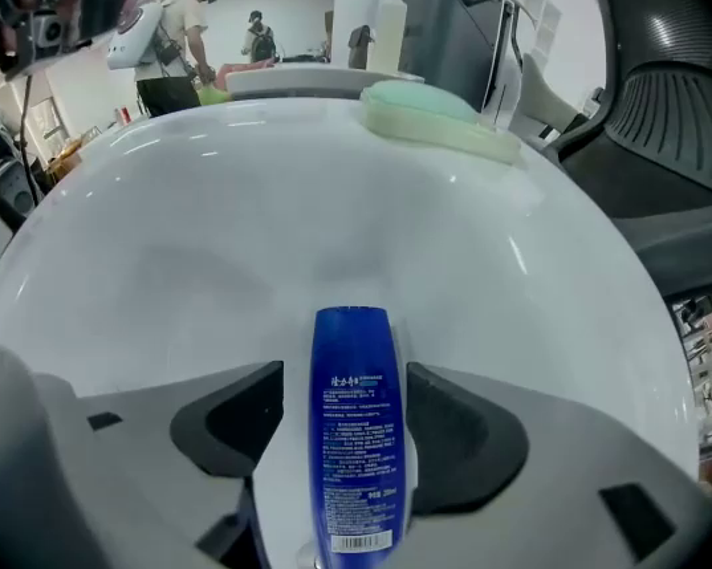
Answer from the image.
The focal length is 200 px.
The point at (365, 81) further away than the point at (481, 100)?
No
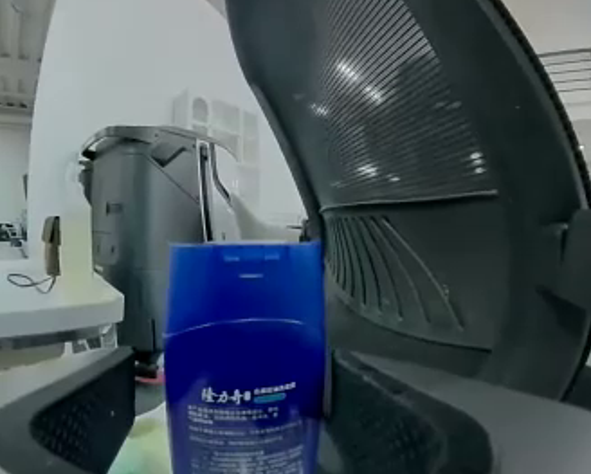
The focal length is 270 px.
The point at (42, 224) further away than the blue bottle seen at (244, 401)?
Yes
